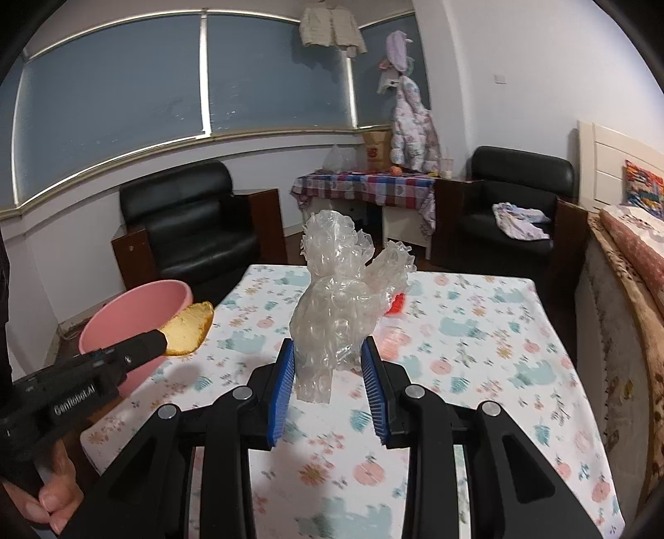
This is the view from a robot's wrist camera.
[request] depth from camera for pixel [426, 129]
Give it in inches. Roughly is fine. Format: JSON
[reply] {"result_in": 63}
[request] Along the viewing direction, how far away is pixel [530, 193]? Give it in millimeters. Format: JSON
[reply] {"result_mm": 1200}
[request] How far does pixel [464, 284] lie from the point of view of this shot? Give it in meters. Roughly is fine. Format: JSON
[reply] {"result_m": 0.37}
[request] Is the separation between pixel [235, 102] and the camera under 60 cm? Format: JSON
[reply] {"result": false}
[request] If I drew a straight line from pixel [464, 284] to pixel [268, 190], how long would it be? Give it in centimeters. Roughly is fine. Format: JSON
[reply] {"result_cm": 115}
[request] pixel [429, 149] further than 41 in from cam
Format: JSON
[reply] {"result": true}
